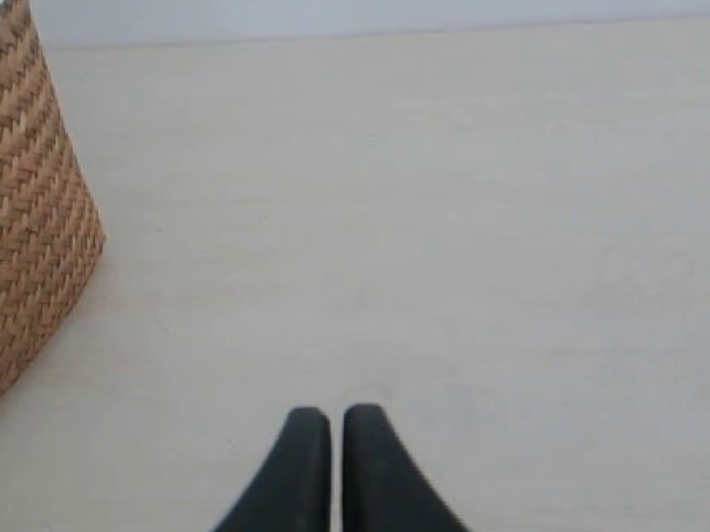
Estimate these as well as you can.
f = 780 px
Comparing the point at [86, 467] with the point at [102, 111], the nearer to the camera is the point at [86, 467].
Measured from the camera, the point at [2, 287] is 32.3 cm away.
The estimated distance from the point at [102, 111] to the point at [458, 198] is 28.5 cm.
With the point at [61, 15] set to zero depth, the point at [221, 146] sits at -12.3 cm.
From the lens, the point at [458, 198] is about 46.2 cm away.
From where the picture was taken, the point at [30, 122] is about 32.6 cm away.
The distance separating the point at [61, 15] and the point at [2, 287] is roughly 40.4 cm.
